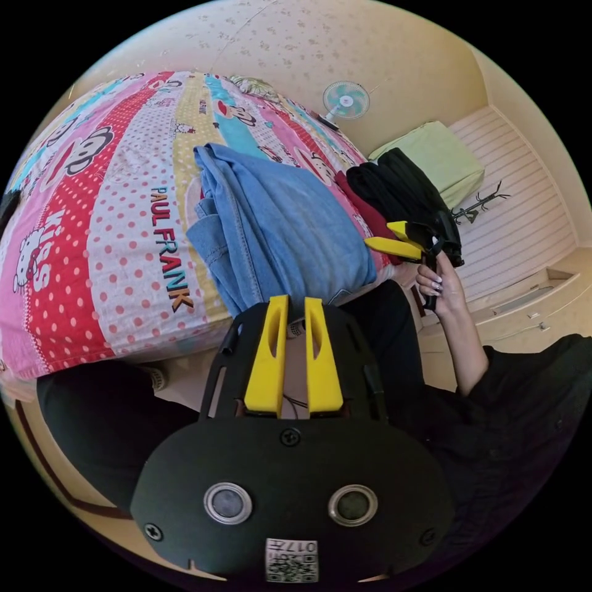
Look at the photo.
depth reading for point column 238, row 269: 16 centimeters
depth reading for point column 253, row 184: 18 centimeters
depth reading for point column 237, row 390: 7 centimeters
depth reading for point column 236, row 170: 18 centimeters
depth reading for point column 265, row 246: 17 centimeters
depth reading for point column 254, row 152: 29 centimeters
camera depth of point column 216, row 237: 16 centimeters
